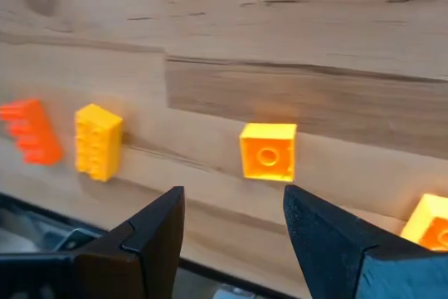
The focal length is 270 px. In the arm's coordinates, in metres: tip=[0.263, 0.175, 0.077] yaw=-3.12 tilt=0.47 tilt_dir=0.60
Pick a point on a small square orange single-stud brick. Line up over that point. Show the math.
Small square orange single-stud brick: pixel (269, 151)
Going straight down, the gripper lands at: (281, 107)
Offset right in the picture ≈ 0.000 m
Offset up in the picture ≈ -0.021 m
Picture right, in the arm's axes = (cos(yaw), sin(yaw)) = (cos(-3.12), sin(-3.12)) = (-1.000, -0.022)
Picture up, in the arm's axes = (-sin(yaw), cos(yaw)) = (0.022, -1.000)
Move = offset right * picture right + offset up * picture up = 0.000 * (-1.000, -0.022) + (-0.021) * (0.022, -1.000) = (0.000, 0.021) m
Goal = tip + move = (0.263, 0.175) + (0.000, 0.021) = (0.263, 0.196) m
Distance to move = sqrt(0.000^2 + 0.021^2) = 0.021 m
Lined up already (within 0.02 m)? 0.021 >= 0.02, so no
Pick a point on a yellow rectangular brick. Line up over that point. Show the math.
Yellow rectangular brick: pixel (97, 141)
Going straight down, the gripper lands at: (281, 107)
Offset right in the picture ≈ -0.139 m
Offset up in the picture ≈ -0.044 m
Picture right, in the arm's axes = (cos(yaw), sin(yaw)) = (cos(-3.12), sin(-3.12)) = (-1.000, -0.022)
Picture up, in the arm's axes = (-sin(yaw), cos(yaw)) = (0.022, -1.000)
Move = offset right * picture right + offset up * picture up = -0.139 * (-1.000, -0.022) + (-0.044) * (0.022, -1.000) = (0.138, 0.047) m
Goal = tip + move = (0.263, 0.175) + (0.138, 0.047) = (0.401, 0.222) m
Distance to move = sqrt(0.138^2 + 0.047^2) = 0.146 m
Lined up already (within 0.02 m)? 0.146 >= 0.02, so no
